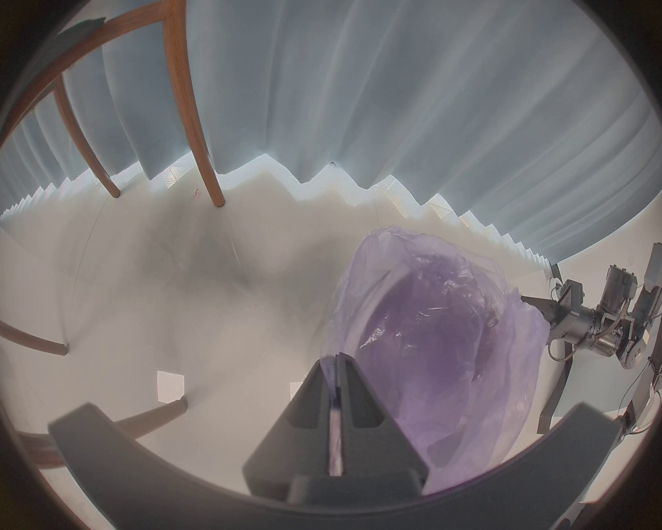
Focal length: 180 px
So how far away from us is pixel x=279, y=383 in this picture in centimetres? Format: JSON
Answer:
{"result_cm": 28.3}
Let me know the depth of pixel x=169, y=238. Answer in centimetres. Format: JSON
Answer:
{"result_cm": 31.0}
how much further back is pixel x=173, y=236 compared to pixel x=221, y=411
Answer in centimetres. Format: JSON
Answer:
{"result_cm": 8.2}
